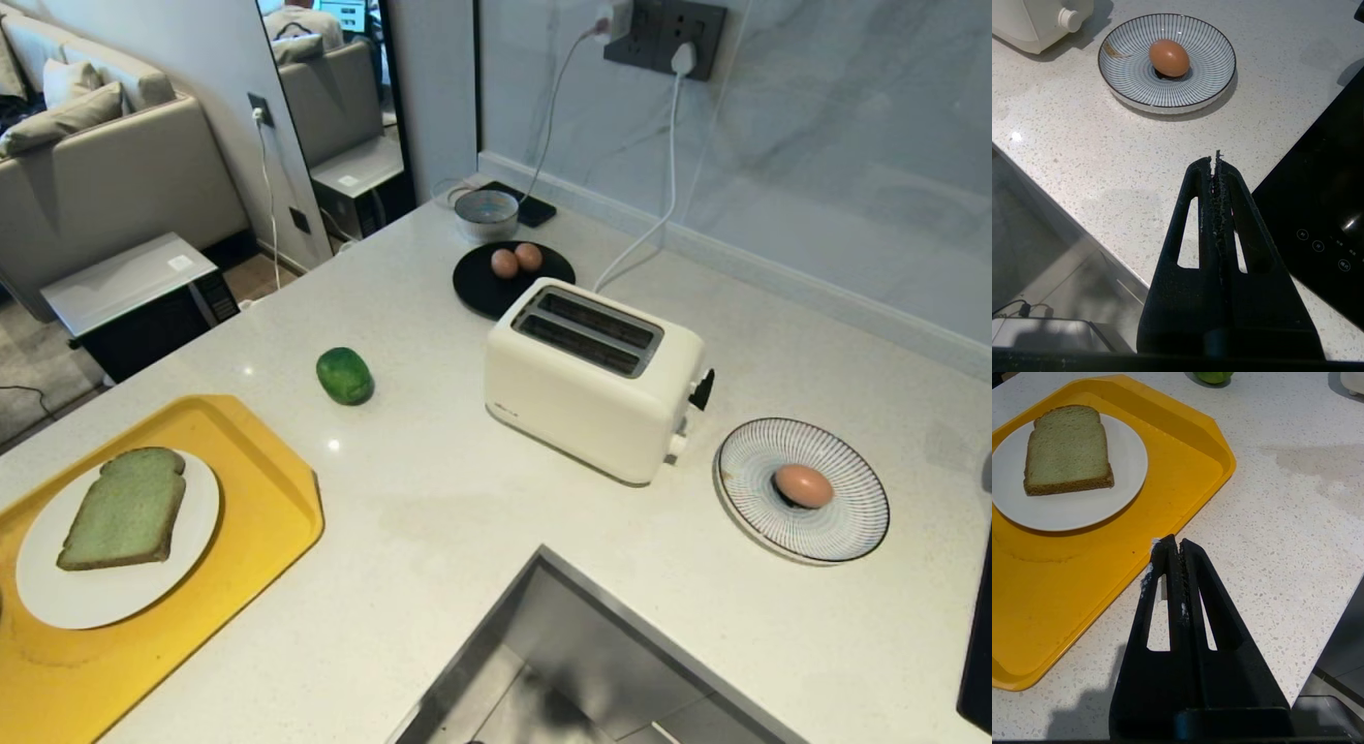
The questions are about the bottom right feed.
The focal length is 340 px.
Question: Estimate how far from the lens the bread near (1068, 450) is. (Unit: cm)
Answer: Around 42.6 cm.

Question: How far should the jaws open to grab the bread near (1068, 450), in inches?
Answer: I'd put it at 4.0 in.

